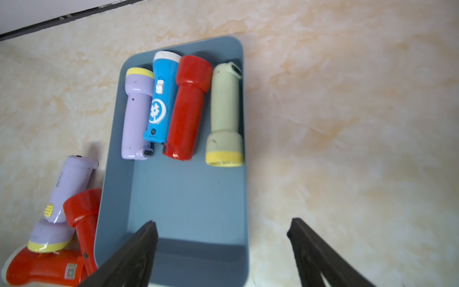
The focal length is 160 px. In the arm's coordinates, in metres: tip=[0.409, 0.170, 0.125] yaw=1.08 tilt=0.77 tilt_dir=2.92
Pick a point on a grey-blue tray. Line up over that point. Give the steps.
Grey-blue tray: pixel (188, 198)
Spot straight below the gripper: (247, 210)
Error right in the image: about -0.079 m
Error up in the image: about 0.010 m
Image right, in the arm's axes = (cos(yaw), sin(yaw)) = (cos(1.08), sin(1.08)) = (0.471, 0.882)
Image up, in the arm's axes = (-sin(yaw), cos(yaw)) = (-0.882, 0.471)
Move = error right * image right + error up * image up = -0.079 * (0.471, 0.882) + 0.010 * (-0.882, 0.471) = (-0.046, -0.065) m
New position = tip + move = (0.409, 0.170) + (-0.046, -0.065) = (0.363, 0.105) m
Distance to move = sqrt((-0.046)^2 + (-0.065)^2) = 0.080 m
Already lined up (within 0.02 m)? 0.080 >= 0.02, so no
